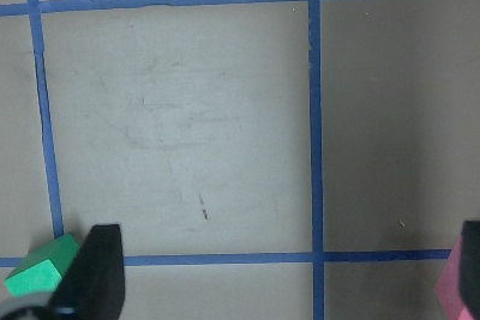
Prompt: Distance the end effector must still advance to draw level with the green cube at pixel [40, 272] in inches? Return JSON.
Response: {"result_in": 11.6}

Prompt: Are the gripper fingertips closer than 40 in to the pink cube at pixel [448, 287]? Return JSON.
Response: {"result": true}

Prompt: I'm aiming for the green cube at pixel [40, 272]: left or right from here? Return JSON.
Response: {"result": "left"}

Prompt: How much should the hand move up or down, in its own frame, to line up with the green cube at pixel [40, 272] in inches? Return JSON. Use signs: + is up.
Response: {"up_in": -7.1}

